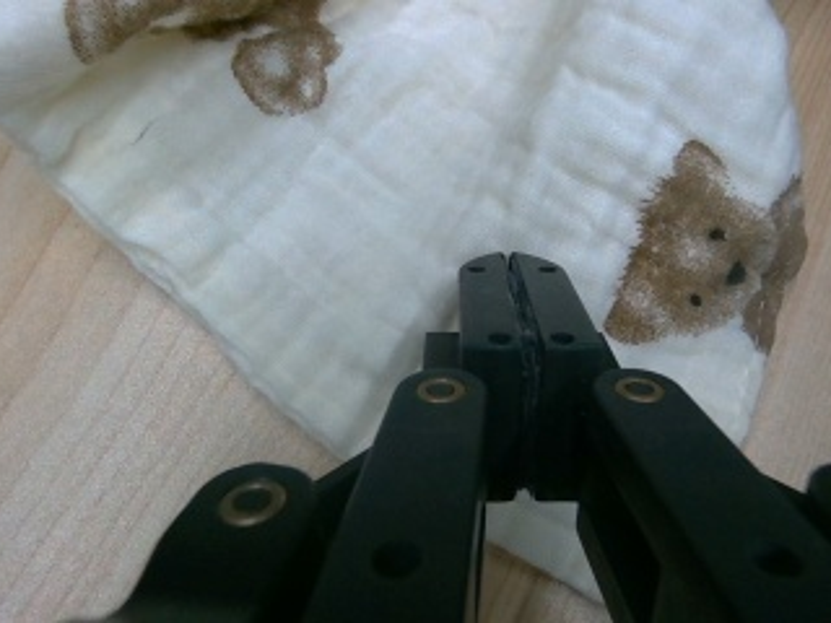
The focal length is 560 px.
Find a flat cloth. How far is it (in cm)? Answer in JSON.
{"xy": [411, 167], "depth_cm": 10.4}
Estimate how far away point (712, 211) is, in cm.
10.2
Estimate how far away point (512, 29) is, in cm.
11.3
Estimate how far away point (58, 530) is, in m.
0.096
